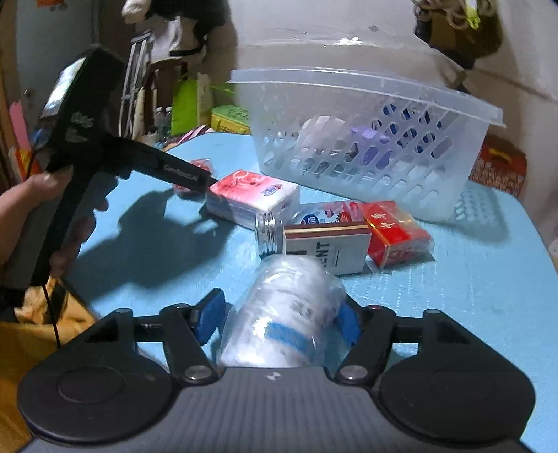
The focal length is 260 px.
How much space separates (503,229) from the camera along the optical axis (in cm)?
22.4

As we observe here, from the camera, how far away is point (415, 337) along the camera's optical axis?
7.8 centimetres

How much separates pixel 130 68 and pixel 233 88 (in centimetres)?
78.3

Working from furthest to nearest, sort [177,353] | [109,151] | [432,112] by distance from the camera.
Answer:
[432,112]
[109,151]
[177,353]

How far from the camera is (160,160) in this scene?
0.167m

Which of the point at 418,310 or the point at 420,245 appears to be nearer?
the point at 418,310

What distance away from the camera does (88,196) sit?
147 mm

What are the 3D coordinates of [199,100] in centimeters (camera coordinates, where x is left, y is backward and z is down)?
(34.7, -101.8, -54.8)

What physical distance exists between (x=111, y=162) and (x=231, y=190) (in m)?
0.109

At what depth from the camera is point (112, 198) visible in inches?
11.05

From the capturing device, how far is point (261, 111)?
0.264m

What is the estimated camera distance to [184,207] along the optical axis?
259mm

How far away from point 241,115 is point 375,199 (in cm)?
97.6

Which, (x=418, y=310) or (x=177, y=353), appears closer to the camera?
(x=177, y=353)

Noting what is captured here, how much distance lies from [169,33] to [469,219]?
5.168 ft

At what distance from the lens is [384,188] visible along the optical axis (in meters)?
0.243

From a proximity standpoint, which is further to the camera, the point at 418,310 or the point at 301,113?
the point at 301,113

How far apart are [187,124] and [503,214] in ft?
3.775

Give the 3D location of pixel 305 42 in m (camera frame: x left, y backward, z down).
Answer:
(-0.106, -0.861, -0.732)

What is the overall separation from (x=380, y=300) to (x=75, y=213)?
21.2 cm

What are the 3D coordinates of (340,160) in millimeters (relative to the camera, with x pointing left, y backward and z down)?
(-60, -251, -65)

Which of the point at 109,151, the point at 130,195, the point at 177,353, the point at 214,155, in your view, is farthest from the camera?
the point at 214,155

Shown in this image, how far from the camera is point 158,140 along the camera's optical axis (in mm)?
1251
